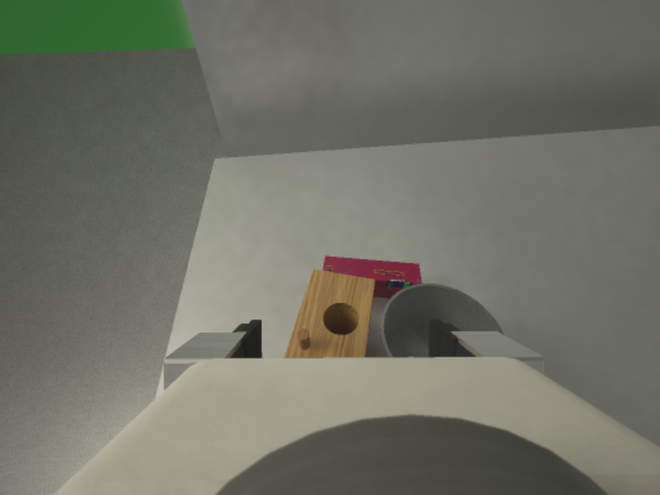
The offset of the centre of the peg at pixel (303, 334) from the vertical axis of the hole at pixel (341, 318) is 3 centimetres.
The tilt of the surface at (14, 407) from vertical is 90 deg.
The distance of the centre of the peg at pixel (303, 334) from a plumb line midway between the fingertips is 4 centimetres.
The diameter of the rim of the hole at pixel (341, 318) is 3 centimetres.
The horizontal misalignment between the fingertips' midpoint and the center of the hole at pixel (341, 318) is 5 centimetres.
